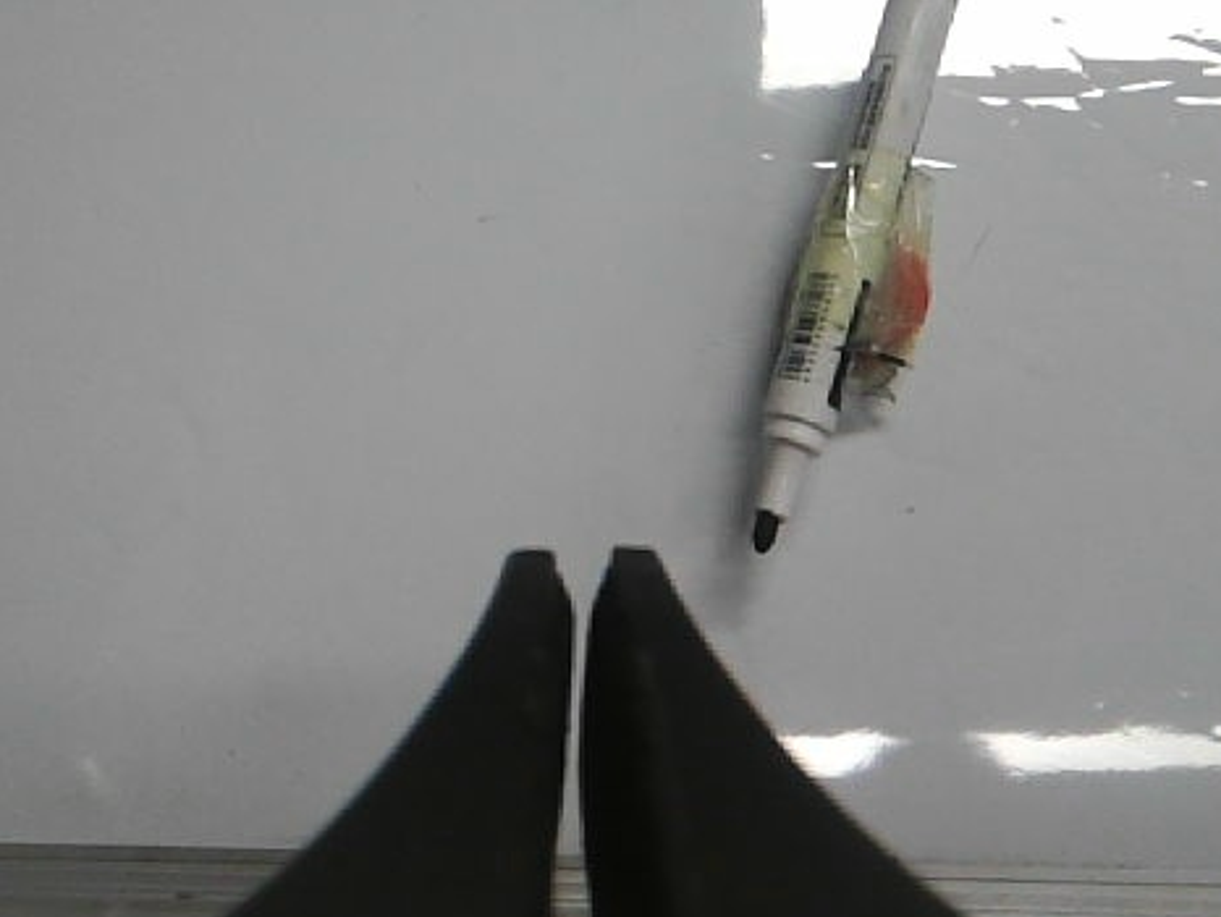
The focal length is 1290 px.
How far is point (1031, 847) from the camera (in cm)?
25.0
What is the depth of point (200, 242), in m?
0.300
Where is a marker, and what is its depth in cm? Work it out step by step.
Position in the image: (850, 250)
Edges: (809, 239), (887, 264)
Span in pixels = √((887 - 809)² + (264 - 239)²) = 82 px
Actual span ≈ 1.7 cm
Distance from the camera = focal length · actual span / span in pixels = 1290 · 1.7 / 82 = 26.7 cm
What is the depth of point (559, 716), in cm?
8.7
